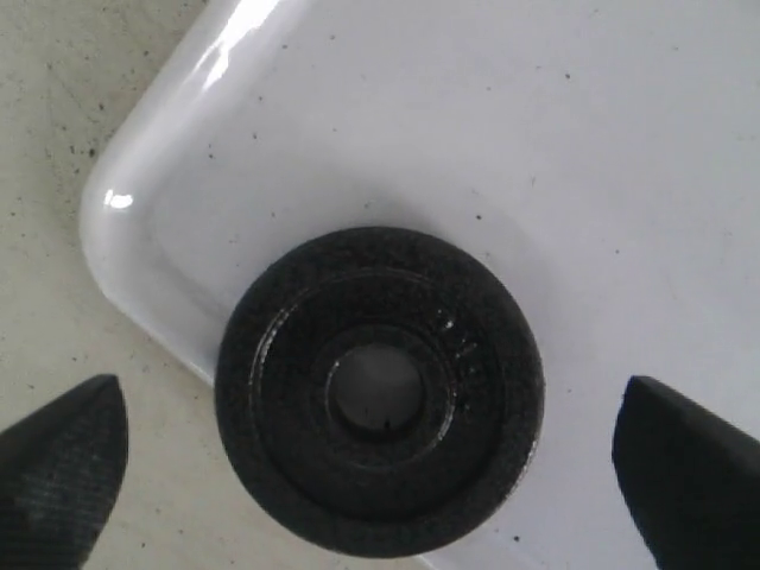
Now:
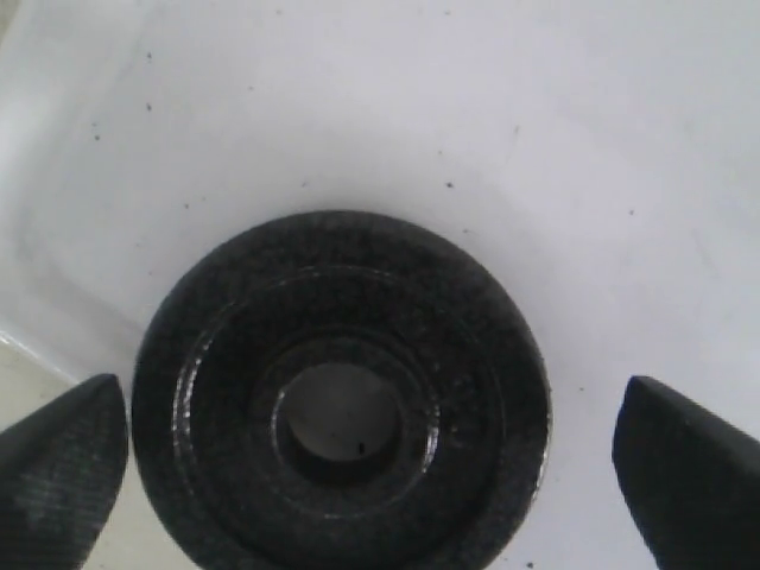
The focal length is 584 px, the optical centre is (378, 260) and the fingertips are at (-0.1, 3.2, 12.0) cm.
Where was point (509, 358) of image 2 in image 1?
[514, 353]
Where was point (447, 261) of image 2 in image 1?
[473, 273]
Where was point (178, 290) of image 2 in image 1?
[266, 275]
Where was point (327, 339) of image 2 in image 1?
[375, 325]
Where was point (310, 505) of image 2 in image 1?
[349, 456]
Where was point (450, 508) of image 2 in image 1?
[457, 472]
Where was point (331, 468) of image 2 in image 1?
[366, 432]
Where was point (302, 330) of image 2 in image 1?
[356, 317]
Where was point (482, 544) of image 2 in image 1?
[482, 501]
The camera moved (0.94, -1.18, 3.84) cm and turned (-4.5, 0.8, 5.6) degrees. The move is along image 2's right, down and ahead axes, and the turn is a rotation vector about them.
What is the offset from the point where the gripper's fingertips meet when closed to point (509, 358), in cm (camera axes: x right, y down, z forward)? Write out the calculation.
Match in image 1: (514, 353)
Lens distortion: small
With the camera's turn undone = (514, 353) rotated by (4.5, -0.8, -5.6) degrees = (510, 293)
Shift in y = 293 - 358 = -65 px
Pixels from centre = 293 - 260 = 33 px
Depth = (focal length * move down - pixels from centre * move ahead) / shift = (584 * (-1.18) - 33 * 3.84) / (-65) = (-689.12 - 126.72) / (-65) = -815.84 / (-65) = 12.6 cm
Right of the camera = (x - centre x) * depth / focal length = (509 - 378) * 12.6 / 584 = 2.8 cm
Down from the camera = (y - centre y) * depth / focal length = (358 - 260) * 12.6 / 584 = 2.1 cm
Offset = (right, down, depth) - fingertips = (2.8, 2.1, 12.6) - (-0.1, 3.2, 12.0) = (2.9, -1.1, 0.6) cm
Is that point where the fingertips would close? maybe
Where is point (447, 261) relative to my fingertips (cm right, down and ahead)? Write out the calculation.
Match in image 1: (473, 273)
Lens distortion: small
With the camera's turn undone = (473, 273) rotated by (4.5, -0.8, -5.6) degrees = (463, 218)
Shift in y = 218 - 261 = -43 px
Pixels from centre = 218 - 260 = -42 px
Depth = (focal length * move down - pixels from centre * move ahead) / shift = (584 * (-1.18) - (-42) * 3.84) / (-43) = (-689.12 - (-161.28)) / (-43) = -527.84 / (-43) = 12.3 cm
Right of the camera = (x - centre x) * depth / focal length = (447 - 378) * 12.3 / 584 = 1.5 cm
Down from the camera = (y - centre y) * depth / focal length = (261 - 260) * 12.3 / 584 = 0.0 cm
Offset = (right, down, depth) - fingertips = (1.5, 0.0, 12.3) - (-0.1, 3.2, 12.0) = (1.6, -3.2, 0.3) cm
Is that point where the fingertips would close? no
